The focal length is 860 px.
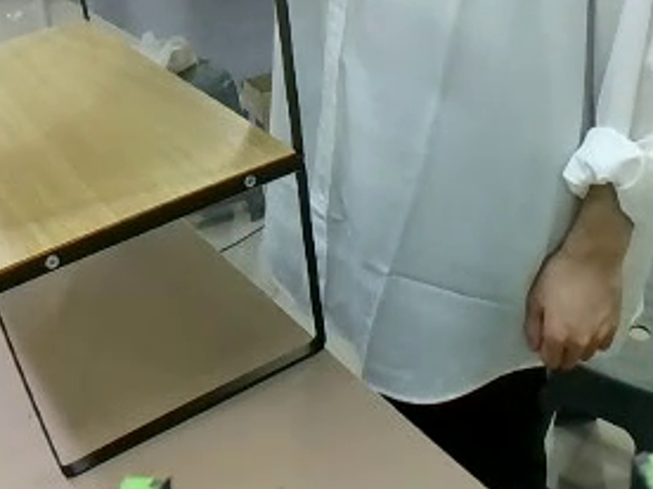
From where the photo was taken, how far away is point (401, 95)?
673mm

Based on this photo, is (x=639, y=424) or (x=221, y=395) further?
(x=639, y=424)

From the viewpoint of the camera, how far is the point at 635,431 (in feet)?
4.008

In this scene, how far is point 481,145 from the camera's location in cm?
65.3

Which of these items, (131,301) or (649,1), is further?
(131,301)

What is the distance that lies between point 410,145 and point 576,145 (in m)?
0.136

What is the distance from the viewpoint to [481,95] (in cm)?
63.5

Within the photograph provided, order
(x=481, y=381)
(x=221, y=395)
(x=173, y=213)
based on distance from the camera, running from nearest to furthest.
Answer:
(x=173, y=213)
(x=221, y=395)
(x=481, y=381)

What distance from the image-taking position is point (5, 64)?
2.370 ft

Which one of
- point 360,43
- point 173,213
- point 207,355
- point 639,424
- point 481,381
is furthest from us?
point 639,424

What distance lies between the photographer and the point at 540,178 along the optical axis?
0.647 meters

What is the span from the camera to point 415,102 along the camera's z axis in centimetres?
66.5

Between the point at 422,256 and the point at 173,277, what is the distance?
21.2 cm

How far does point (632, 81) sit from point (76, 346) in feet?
1.508

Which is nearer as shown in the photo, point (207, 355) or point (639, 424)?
point (207, 355)

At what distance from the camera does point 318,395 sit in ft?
1.907

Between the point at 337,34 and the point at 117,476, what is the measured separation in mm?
394

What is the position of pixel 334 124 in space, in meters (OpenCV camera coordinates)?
(0.007, -0.104, 0.732)

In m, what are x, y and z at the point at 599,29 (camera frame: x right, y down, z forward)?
(0.197, -0.157, 0.583)

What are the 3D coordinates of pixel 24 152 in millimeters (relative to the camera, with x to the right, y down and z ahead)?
(-209, -64, 564)

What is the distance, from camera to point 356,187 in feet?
2.438

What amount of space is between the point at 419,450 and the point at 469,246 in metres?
0.222

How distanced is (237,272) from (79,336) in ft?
0.470
